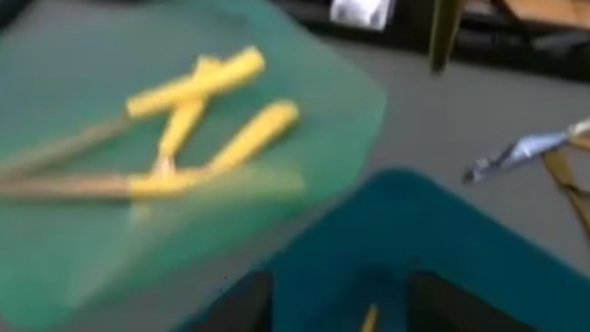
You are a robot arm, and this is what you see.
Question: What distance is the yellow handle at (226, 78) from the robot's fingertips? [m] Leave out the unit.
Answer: 0.346

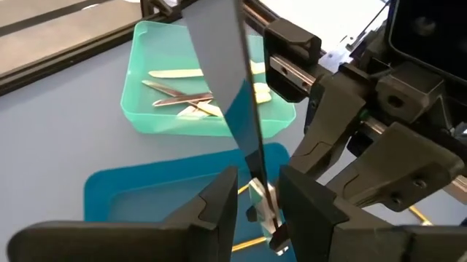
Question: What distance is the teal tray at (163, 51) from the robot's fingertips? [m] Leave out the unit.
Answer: 0.388

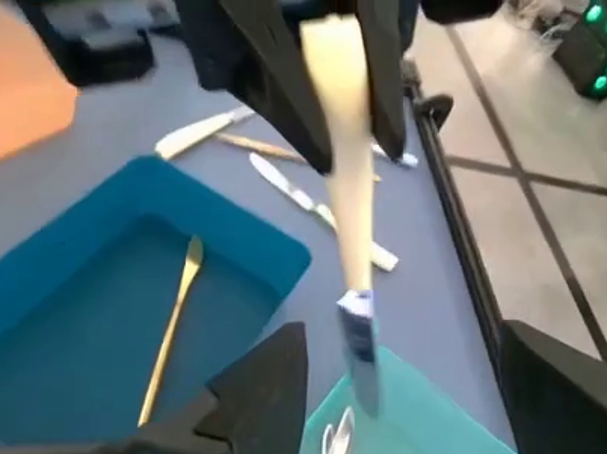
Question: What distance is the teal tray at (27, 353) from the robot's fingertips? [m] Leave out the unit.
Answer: 0.376

